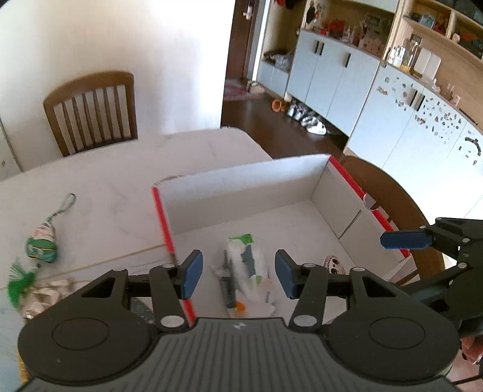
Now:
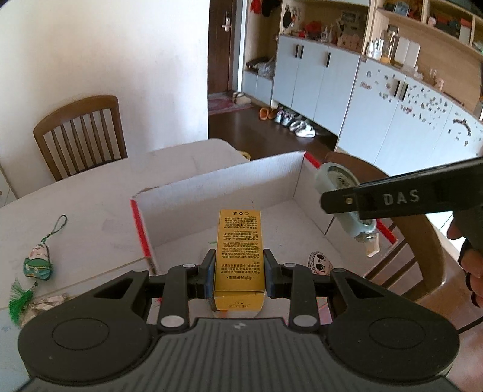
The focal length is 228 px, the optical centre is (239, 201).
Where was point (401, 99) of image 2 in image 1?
[416, 110]
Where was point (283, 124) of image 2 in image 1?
[294, 118]
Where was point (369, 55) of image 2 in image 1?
[389, 61]
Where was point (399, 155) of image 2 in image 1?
[407, 164]
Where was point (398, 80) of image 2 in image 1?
[415, 90]
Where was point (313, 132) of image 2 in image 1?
[324, 129]
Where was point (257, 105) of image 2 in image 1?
[270, 96]
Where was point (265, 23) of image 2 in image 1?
[287, 15]
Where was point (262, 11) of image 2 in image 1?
[286, 3]
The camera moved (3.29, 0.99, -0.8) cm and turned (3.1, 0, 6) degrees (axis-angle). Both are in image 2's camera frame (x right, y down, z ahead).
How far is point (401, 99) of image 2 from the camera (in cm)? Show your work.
In image 1: (416, 110)
Lens distortion: too large to triangulate
Depth by eye ≈ 124.5 cm
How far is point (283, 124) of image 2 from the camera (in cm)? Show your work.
In image 1: (294, 118)
Lens distortion: too large to triangulate
Depth by eye ≈ 239.2 cm
